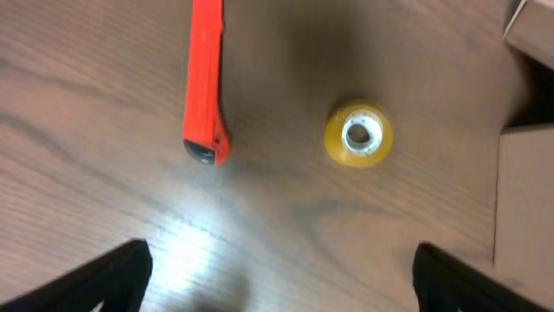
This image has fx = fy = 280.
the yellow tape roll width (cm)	5.7
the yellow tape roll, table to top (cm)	2.1
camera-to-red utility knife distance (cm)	22.7
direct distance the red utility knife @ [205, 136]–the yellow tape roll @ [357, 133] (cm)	13.6
